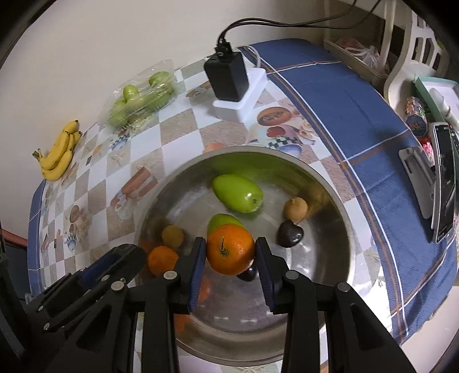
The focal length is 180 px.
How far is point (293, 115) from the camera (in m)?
0.228
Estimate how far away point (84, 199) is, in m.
0.281
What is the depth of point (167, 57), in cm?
31.7
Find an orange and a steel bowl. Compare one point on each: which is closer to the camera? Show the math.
Orange: at (230, 253), depth: about 11.0 cm
Steel bowl: at (231, 328), depth: about 15.7 cm
Compare the depths: 11.0 < 15.7
Closer to the camera: orange
